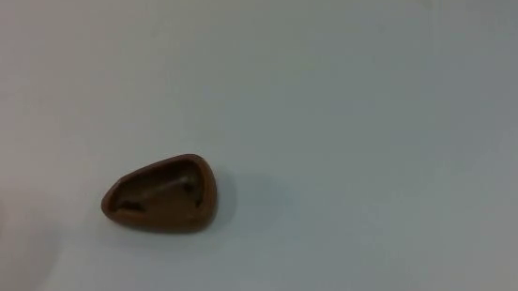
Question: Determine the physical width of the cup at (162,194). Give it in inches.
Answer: 2.5 inches.

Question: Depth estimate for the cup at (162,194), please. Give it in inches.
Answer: 19.7 inches.

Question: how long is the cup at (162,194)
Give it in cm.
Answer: 9.4 centimetres.

